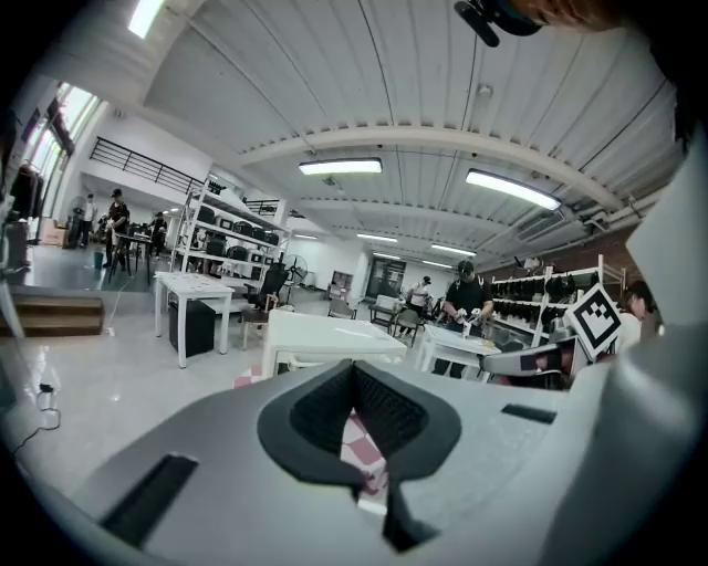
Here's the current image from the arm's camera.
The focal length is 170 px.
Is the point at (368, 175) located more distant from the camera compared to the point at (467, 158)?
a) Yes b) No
a)
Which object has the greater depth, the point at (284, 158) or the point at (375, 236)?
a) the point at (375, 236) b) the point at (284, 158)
a)
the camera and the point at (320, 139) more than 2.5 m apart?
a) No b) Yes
a)
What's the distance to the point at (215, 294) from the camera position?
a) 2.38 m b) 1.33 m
b)
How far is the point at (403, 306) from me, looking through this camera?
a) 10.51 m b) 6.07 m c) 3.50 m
c)
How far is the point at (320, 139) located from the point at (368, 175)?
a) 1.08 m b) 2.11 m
a)
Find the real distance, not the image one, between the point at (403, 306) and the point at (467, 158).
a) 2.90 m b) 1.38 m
a)
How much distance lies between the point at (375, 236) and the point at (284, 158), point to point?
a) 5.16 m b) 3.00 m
b)
